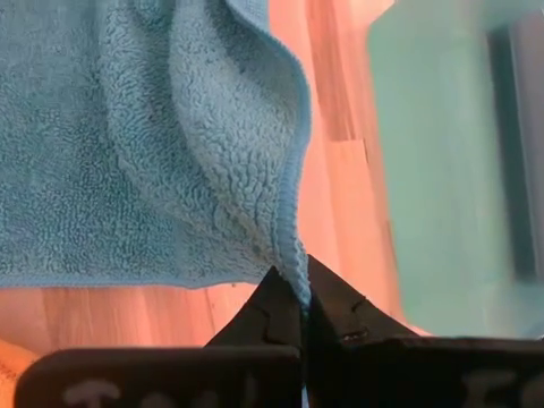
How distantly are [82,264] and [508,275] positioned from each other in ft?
1.236

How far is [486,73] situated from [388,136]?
0.160 meters

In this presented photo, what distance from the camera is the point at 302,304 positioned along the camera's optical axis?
80mm

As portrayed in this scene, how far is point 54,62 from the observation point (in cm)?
16.4

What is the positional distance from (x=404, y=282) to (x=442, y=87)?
0.567 ft

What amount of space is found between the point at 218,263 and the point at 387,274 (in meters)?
0.150

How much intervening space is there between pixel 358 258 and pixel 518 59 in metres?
0.258

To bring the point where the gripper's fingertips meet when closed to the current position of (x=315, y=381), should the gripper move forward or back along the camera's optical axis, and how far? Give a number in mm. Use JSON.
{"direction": "back", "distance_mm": 33}

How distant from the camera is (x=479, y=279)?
34.6 centimetres

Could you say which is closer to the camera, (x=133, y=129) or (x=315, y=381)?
(x=315, y=381)

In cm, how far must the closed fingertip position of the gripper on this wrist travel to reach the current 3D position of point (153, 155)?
9.3

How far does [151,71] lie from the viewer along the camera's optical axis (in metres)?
0.172

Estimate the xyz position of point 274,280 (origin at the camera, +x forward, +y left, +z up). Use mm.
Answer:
(86, -1, -18)

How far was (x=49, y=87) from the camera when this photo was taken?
0.162 m

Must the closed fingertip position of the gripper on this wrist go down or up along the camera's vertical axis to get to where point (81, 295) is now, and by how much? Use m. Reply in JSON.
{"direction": "down", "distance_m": 0.024}

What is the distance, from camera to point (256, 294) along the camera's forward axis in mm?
78

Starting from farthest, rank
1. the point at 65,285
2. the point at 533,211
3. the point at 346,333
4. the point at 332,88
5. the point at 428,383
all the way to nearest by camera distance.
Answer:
the point at 533,211 > the point at 332,88 > the point at 65,285 > the point at 346,333 > the point at 428,383

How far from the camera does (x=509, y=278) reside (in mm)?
365

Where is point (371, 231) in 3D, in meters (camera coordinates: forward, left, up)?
(0.273, -0.072, -0.020)

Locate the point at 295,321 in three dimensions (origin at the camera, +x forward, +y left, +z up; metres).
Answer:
(0.068, -0.004, -0.022)

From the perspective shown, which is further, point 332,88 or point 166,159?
point 332,88

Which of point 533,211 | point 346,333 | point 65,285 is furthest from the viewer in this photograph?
point 533,211

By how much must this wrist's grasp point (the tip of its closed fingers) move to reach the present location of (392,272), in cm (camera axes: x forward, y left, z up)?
(17.5, -8.7, -3.3)

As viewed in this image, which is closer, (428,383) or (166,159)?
(428,383)

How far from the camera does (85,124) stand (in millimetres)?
168

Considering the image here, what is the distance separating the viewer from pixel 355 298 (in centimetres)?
7.6

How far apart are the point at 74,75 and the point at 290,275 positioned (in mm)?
147
